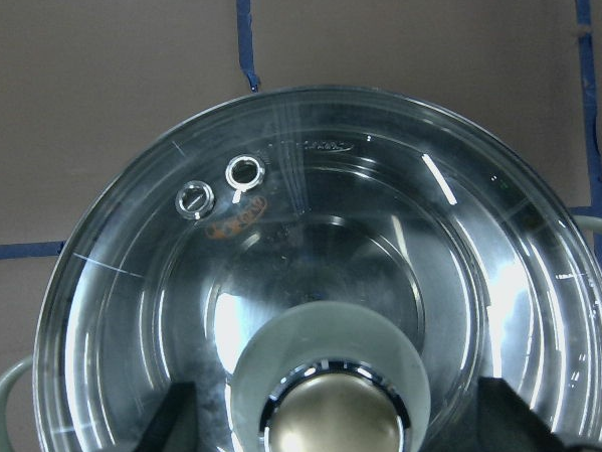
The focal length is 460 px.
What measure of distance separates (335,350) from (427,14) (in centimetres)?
27.2

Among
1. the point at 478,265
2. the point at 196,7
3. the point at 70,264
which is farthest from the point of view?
the point at 196,7

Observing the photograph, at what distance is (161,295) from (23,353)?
16.7 centimetres

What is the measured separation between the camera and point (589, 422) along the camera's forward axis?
0.635 ft

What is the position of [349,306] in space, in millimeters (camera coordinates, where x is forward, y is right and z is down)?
(160, 17, 28)

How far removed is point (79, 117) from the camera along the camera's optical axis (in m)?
0.326

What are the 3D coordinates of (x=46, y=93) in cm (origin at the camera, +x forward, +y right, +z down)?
(32.5, -17.9, -9.3)

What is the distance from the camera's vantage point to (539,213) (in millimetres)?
197

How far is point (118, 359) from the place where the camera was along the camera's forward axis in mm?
214

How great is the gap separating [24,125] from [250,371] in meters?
0.273

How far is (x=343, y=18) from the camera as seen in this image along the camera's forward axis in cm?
32.5

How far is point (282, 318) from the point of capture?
16.0 cm

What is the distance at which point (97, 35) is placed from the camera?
12.79 inches

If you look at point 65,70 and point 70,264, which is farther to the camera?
point 65,70

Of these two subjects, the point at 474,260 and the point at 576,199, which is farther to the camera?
the point at 576,199

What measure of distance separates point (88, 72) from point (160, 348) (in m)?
0.206

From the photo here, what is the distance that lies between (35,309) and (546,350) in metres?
0.320

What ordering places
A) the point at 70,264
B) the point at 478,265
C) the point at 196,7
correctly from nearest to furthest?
1. the point at 70,264
2. the point at 478,265
3. the point at 196,7

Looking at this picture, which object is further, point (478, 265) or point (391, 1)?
point (391, 1)

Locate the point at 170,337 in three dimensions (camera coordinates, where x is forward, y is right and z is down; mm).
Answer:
(244, -68, 58)

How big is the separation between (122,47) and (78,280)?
0.653 feet

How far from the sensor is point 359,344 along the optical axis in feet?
0.490

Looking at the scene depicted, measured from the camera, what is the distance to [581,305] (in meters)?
0.195
